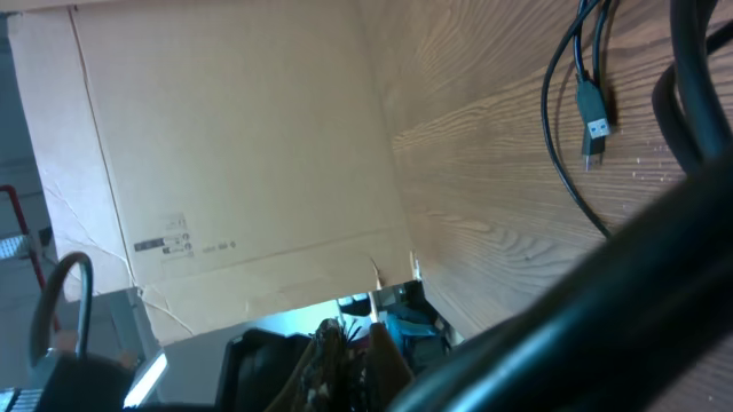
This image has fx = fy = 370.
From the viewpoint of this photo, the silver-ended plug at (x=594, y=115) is 0.269 m away.
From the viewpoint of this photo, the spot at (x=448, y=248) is 0.697 m away.
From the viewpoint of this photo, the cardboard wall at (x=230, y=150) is 0.872 m away.
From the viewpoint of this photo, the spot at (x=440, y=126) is 0.589 m away.
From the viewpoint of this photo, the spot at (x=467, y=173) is 0.529 m away.
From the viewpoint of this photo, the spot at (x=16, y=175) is 2.388 m away.
